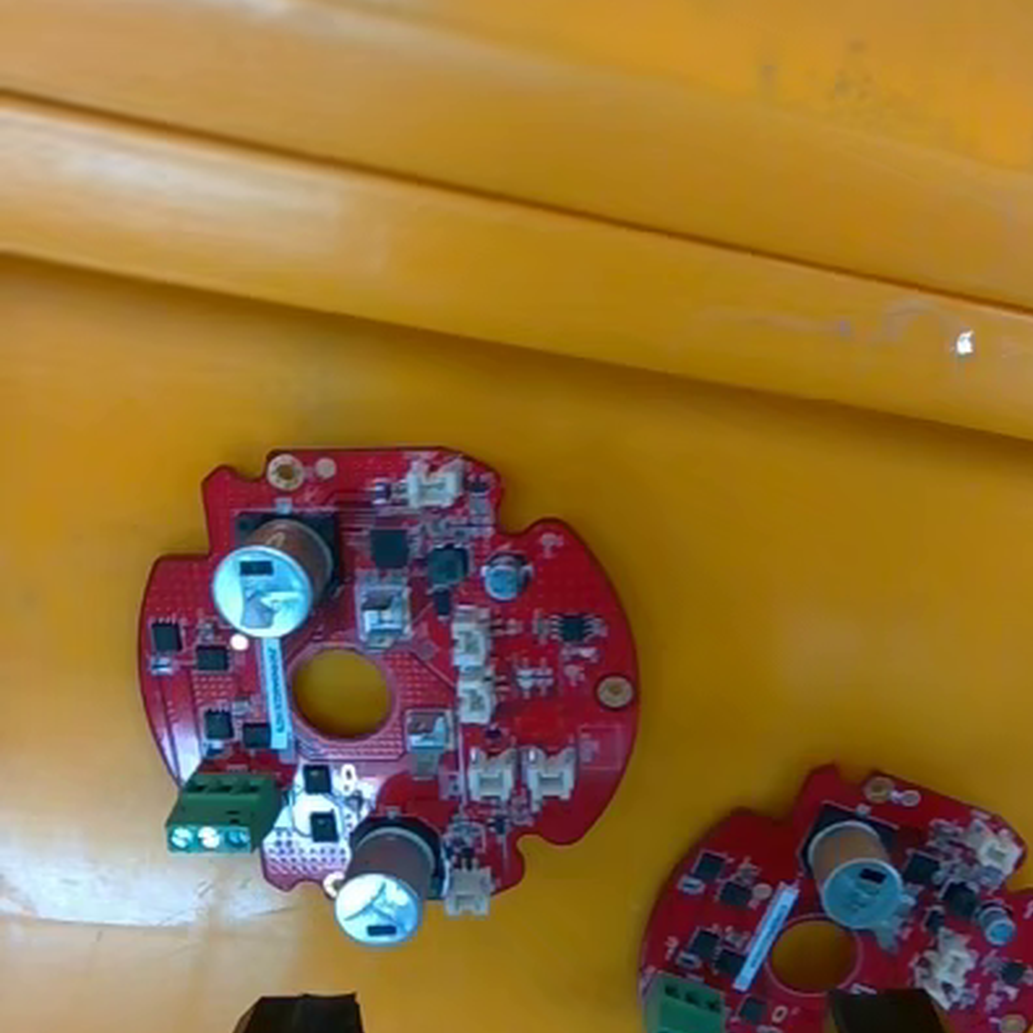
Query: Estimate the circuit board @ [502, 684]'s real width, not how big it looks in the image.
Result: My estimate is 0.09 m.
